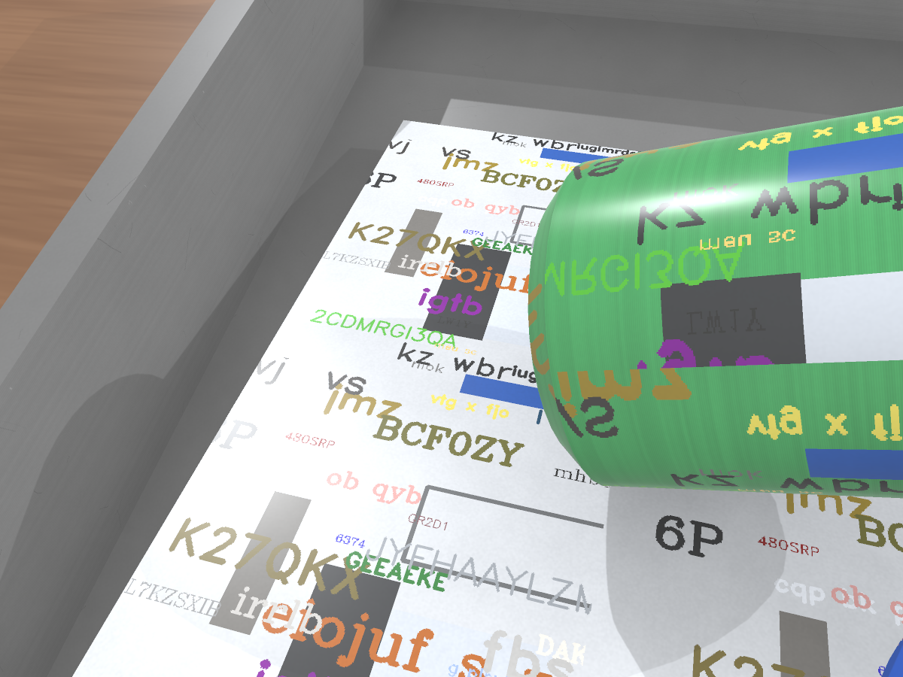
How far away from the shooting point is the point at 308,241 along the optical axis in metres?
0.288

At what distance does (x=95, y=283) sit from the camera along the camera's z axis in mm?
204

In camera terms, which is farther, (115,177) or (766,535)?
(115,177)

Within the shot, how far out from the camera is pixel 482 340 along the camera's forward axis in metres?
0.217

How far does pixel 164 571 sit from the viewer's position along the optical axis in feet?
0.556

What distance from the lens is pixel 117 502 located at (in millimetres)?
231

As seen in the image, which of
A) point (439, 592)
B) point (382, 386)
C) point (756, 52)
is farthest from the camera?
point (756, 52)

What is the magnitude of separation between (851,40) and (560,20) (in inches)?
4.63

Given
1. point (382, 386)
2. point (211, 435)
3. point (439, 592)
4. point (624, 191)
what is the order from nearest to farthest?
point (624, 191) → point (439, 592) → point (382, 386) → point (211, 435)

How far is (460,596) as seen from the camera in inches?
6.48

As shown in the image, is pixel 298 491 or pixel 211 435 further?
pixel 211 435

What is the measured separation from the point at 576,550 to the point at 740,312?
7.2cm

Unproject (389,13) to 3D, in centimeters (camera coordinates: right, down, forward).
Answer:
(-2.8, -14.9, 35.3)

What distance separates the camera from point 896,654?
12.8cm

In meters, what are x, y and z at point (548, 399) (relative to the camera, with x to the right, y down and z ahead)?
(0.019, 0.012, 0.149)

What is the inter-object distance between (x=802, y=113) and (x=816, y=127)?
0.174 meters

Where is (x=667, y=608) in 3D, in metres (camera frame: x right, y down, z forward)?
(0.046, 0.057, 0.162)

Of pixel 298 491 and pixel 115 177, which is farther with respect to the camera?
pixel 115 177

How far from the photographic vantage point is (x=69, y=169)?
0.329 meters

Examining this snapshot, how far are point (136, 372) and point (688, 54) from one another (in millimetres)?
245

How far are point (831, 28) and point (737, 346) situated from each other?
0.805 feet

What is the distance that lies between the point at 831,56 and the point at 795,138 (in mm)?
206

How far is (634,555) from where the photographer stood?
0.171m
